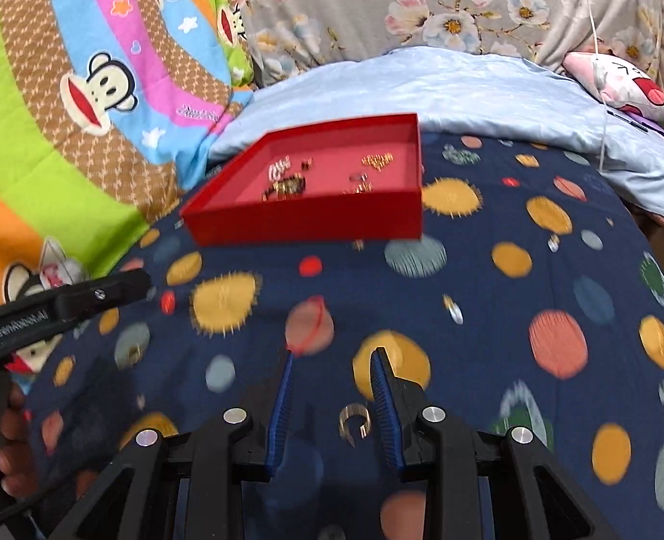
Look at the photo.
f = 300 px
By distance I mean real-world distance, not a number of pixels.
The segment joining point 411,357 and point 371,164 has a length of 10.9in.
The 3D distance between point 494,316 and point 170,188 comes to 20.1in.
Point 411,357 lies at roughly 6.7in from the camera.
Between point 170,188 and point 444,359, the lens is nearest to point 444,359.
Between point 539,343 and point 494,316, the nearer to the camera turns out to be point 539,343.
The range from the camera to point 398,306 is 7.9in.
